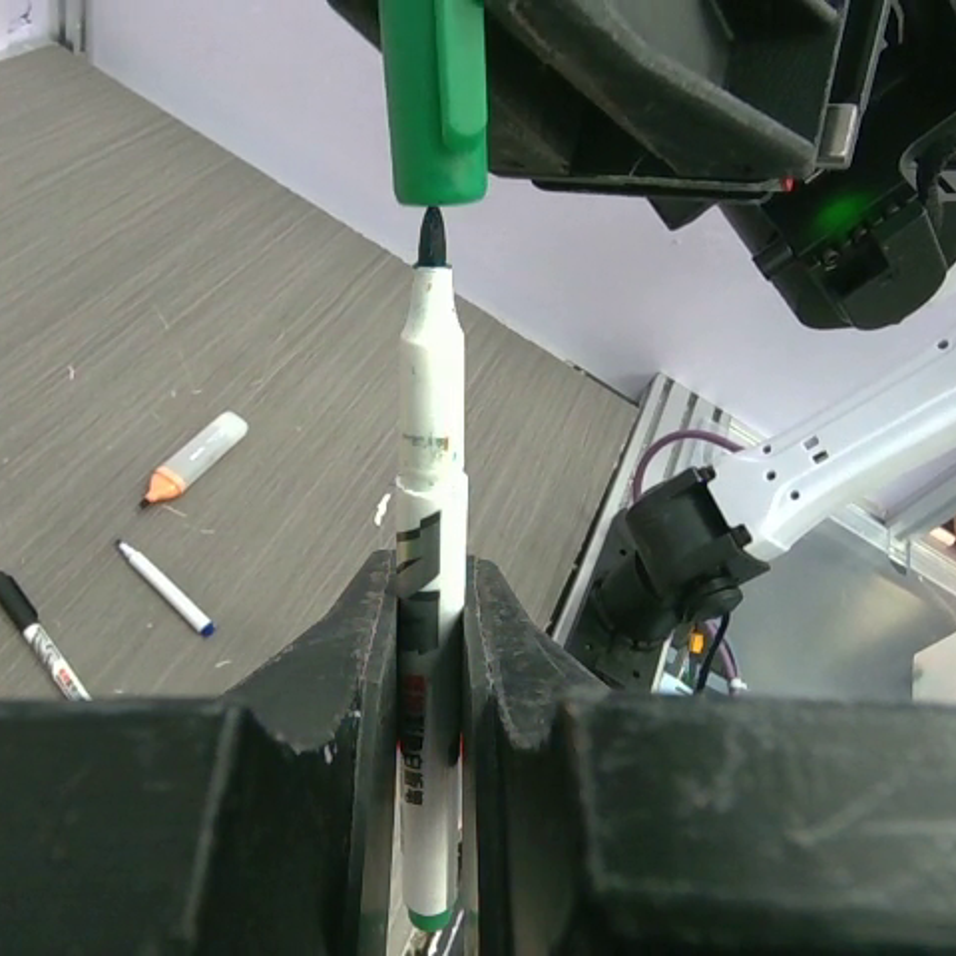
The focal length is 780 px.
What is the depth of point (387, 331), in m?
0.714
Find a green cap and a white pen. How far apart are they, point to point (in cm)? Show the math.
Green cap: pixel (437, 100), depth ~ 8.3 cm
White pen: pixel (433, 399), depth ~ 10.0 cm
Offset in the image plane ~ 3.0 cm
Depth offset = 10.0 - 8.3 = 1.7 cm
Total distance = sqrt(offset in the image plane**2 + depth offset**2) = sqrt(3.0**2 + 1.7**2) = 3.4 cm
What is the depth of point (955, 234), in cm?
25.4
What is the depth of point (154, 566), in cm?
49.6
